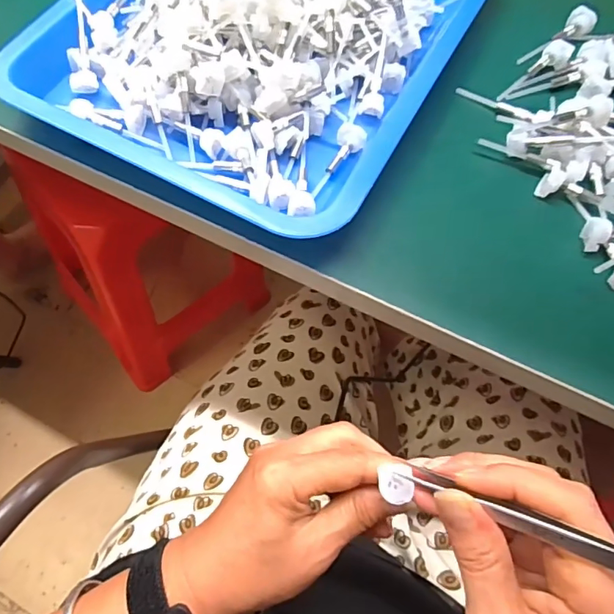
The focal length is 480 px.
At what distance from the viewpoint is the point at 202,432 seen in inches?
18.10

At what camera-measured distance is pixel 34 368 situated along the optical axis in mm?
985

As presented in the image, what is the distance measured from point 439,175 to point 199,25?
0.18m

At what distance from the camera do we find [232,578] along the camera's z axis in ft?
0.75

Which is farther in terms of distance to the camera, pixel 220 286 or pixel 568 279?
pixel 220 286

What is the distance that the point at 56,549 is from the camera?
2.850 feet

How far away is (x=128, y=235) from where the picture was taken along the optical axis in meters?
0.61

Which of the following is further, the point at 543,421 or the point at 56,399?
the point at 56,399

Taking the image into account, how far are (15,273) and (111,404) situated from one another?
13.94 inches

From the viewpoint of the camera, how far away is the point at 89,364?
1.01 m

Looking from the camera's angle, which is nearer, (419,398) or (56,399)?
(419,398)

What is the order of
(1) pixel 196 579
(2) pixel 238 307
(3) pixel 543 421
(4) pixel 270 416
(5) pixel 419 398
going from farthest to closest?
(2) pixel 238 307
(5) pixel 419 398
(3) pixel 543 421
(4) pixel 270 416
(1) pixel 196 579

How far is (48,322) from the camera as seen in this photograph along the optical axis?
1025 mm

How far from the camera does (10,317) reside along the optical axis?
0.93 metres

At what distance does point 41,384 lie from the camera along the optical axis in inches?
38.09

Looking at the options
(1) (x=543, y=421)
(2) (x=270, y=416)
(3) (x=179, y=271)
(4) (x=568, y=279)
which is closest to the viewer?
(4) (x=568, y=279)

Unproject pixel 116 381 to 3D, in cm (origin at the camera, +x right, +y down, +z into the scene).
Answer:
(-43.4, 16.9, 103.2)

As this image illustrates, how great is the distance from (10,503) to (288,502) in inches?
9.71

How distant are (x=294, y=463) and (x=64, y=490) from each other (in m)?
0.85

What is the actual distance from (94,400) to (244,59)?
0.90 m

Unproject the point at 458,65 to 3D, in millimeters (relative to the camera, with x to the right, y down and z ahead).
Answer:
(108, -177, 384)

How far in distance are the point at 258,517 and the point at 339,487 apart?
0.141ft

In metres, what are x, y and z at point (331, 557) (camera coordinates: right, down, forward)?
(0.011, 0.128, 0.245)
